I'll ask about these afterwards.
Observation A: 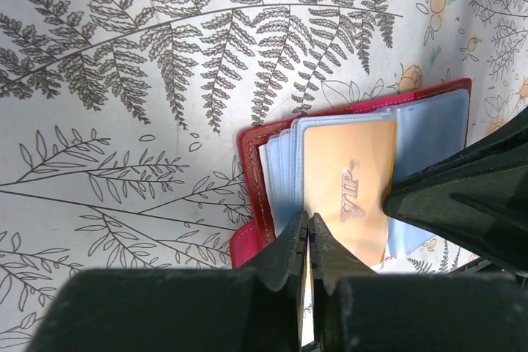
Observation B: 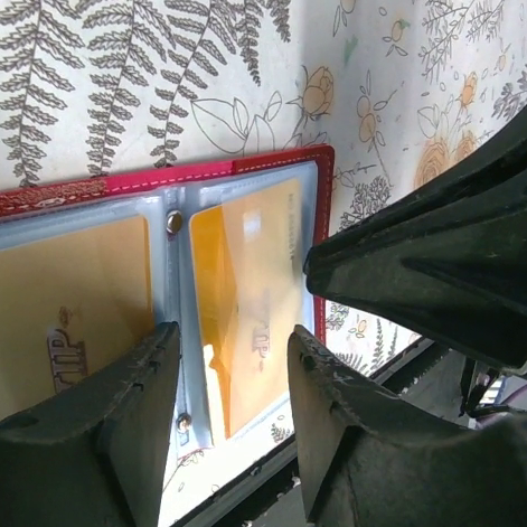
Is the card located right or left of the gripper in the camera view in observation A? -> right
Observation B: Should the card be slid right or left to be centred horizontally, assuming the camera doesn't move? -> right
